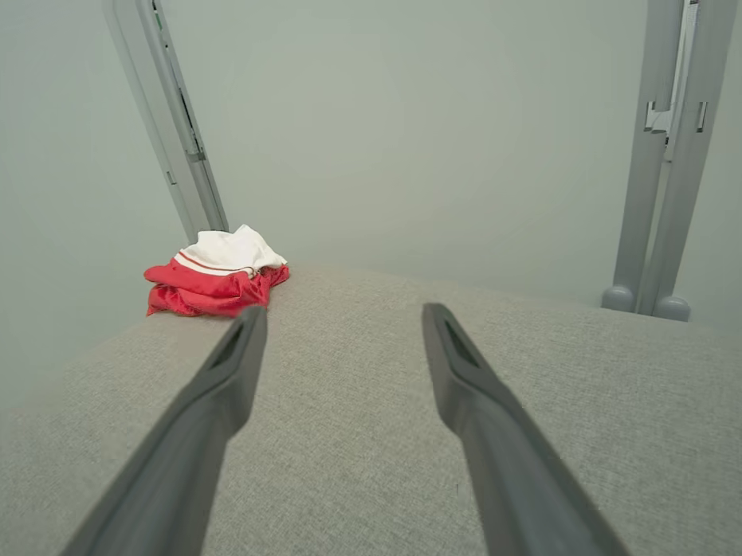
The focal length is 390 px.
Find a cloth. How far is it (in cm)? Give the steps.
Position in the image: (219, 277)
Opposite edges: (155, 283), (286, 263)
Size in pixels = sqrt((286 - 155)^2 + (283 - 263)^2) = 133 px
True size: about 18.1 cm
Depth = focal length * true size / size in pixels = 390 * 18.1 / 133 = 53.1 cm
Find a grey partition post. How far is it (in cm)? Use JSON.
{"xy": [619, 295], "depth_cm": 59.3}
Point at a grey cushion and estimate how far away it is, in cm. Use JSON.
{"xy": [683, 413], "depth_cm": 23.2}
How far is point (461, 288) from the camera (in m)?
0.432
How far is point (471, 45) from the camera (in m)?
0.578
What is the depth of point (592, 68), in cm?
50.3
